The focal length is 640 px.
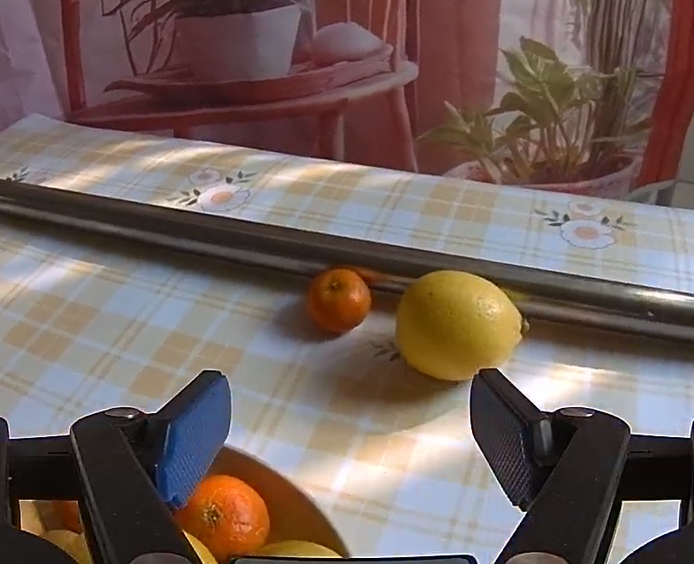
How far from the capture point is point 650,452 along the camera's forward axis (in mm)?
85

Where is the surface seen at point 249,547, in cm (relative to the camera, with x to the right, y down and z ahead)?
(-3.7, 10.2, 22.9)

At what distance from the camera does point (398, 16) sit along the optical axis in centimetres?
70.7

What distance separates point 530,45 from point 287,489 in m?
0.703

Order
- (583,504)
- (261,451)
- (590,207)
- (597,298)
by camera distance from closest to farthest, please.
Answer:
(583,504), (261,451), (597,298), (590,207)

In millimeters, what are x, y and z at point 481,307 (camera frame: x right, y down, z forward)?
(63, 12, 296)

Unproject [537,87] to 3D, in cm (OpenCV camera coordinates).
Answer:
(25.8, -25.9, 81.1)

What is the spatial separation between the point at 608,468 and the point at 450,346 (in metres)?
0.220

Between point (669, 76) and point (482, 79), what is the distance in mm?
310

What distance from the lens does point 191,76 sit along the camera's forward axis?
68.6cm

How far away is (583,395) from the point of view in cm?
30.7

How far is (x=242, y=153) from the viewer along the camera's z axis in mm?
532

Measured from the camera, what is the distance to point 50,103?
665 mm

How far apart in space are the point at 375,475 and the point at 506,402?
181 millimetres

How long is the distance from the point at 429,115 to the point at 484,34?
0.419 feet

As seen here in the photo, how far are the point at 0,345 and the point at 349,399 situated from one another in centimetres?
21.7

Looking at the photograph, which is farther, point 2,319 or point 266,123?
point 266,123

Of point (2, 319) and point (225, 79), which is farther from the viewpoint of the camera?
point (225, 79)

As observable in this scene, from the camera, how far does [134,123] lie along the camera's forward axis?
0.707 meters

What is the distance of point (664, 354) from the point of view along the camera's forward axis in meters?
0.321

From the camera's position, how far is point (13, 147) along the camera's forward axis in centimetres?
57.1

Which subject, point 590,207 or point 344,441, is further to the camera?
point 590,207

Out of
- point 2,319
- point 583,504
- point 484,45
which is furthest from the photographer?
point 484,45
